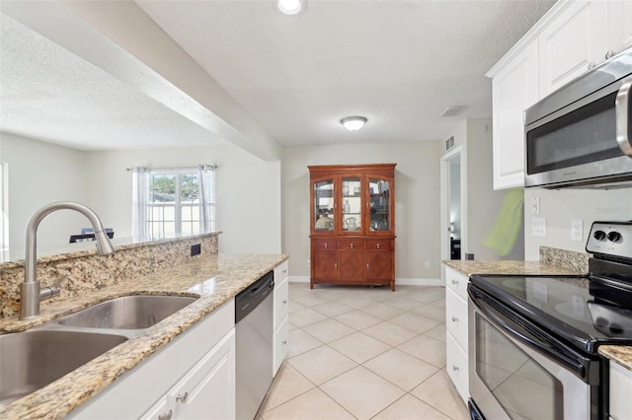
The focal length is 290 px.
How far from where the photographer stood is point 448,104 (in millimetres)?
2947

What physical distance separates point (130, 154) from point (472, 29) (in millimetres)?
5526

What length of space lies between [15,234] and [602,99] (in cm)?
639

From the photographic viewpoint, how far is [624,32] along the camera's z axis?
108 cm

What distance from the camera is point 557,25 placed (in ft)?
4.54

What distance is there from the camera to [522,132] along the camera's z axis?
1627 millimetres

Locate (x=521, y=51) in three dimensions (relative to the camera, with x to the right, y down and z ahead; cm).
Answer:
(118, -91, 164)

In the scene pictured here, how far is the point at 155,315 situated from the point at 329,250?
320 centimetres

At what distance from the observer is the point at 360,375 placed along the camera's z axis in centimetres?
210

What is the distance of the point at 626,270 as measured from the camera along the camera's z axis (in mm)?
1228

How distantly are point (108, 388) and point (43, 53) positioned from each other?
8.73ft

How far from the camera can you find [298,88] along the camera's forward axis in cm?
257

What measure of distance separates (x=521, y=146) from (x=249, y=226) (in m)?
4.01

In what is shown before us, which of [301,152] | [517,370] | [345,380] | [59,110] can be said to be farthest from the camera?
[301,152]

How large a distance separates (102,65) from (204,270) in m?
1.30

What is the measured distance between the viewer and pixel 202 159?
5.05 metres

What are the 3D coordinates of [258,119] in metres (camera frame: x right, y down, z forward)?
(-0.69, -1.09, 3.44)

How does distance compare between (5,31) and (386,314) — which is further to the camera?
(386,314)

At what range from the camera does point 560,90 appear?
1.20 metres

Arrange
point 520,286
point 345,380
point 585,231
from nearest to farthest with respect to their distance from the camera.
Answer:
point 520,286
point 585,231
point 345,380

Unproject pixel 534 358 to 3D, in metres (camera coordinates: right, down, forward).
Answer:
(0.78, 0.53, 1.02)

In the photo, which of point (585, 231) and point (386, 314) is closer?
point (585, 231)

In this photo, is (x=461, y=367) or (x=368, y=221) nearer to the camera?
(x=461, y=367)
